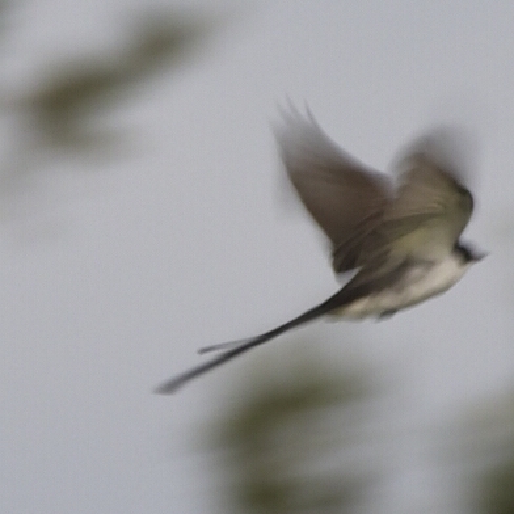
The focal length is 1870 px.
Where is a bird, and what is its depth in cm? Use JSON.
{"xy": [370, 226], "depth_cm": 162.4}
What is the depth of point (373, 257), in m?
1.594
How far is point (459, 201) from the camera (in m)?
1.476
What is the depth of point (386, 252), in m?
1.620
